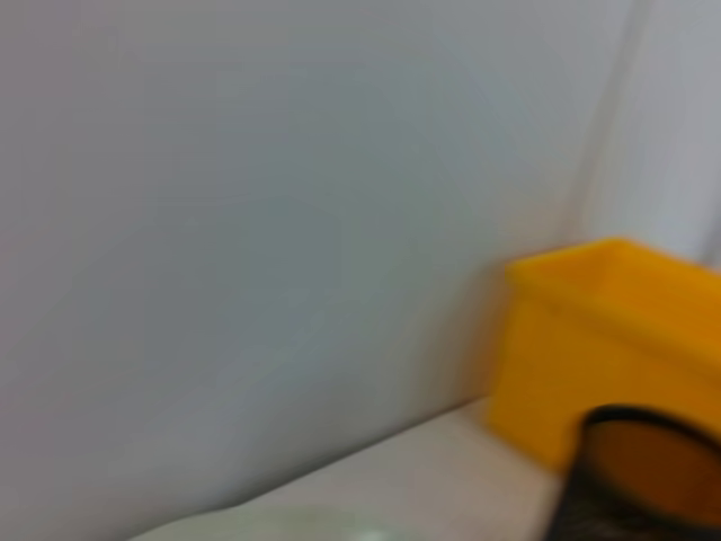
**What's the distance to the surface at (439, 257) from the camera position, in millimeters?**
409 mm

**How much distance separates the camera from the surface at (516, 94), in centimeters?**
39.0 cm

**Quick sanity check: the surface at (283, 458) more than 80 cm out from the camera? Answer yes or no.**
no

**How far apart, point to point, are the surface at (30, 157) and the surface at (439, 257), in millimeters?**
240 mm

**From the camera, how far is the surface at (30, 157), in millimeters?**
232 mm

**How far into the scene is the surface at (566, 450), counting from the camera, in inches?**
17.1 in

